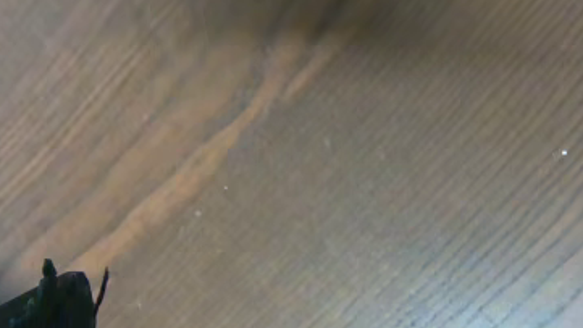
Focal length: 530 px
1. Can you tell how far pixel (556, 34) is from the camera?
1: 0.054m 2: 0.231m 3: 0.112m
2: 0.231m
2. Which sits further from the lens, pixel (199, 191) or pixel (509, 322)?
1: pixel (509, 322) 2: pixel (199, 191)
2: pixel (199, 191)
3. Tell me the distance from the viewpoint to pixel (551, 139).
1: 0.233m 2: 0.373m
1: 0.233m
